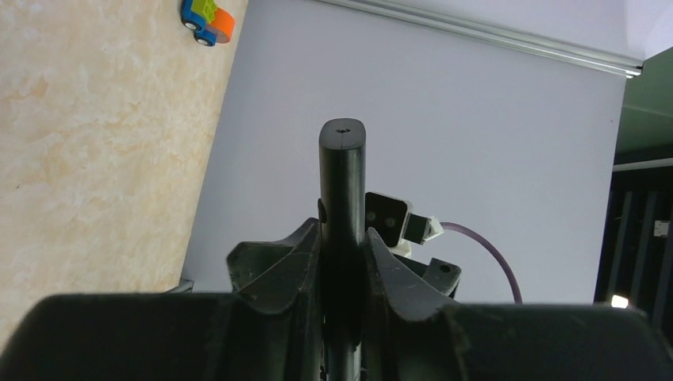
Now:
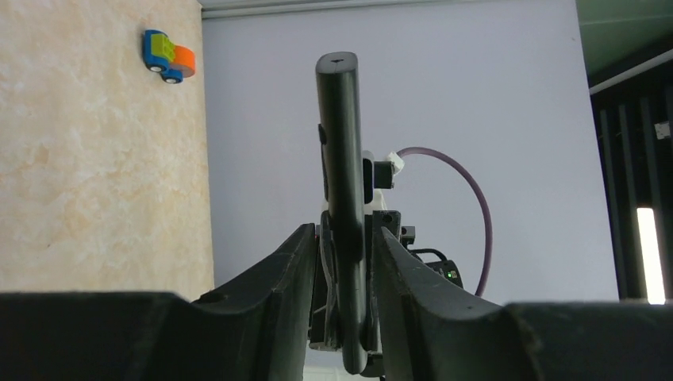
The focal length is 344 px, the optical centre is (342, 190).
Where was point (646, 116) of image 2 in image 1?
[649, 209]
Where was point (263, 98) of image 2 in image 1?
[290, 84]
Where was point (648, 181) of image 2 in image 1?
[631, 272]
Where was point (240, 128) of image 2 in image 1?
[258, 108]
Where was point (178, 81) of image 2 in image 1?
[210, 44]
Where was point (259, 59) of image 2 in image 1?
[297, 44]
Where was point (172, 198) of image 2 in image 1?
[168, 161]
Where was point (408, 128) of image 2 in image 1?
[424, 158]
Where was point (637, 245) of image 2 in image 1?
hidden
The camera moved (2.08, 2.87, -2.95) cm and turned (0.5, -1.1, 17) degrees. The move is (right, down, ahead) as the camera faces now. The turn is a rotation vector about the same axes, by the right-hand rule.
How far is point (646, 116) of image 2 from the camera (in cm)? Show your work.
Same point in image 1: (649, 209)
Lens distortion: small
Without the rotation = (649, 209) rotated by (-0.5, 1.1, -17) degrees = (653, 119)
Parallax in x = 653 - 646 = 7 px, too small to triangulate
Depth ≈ 191.9 cm
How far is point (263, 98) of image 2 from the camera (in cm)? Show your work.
Same point in image 1: (290, 84)
Lens distortion: small
Without the rotation = (290, 84) rotated by (-0.5, 1.1, -17) degrees = (269, 106)
Parallax in y = 106 - 98 = 8 px, too small to triangulate
Depth ≈ 84.6 cm
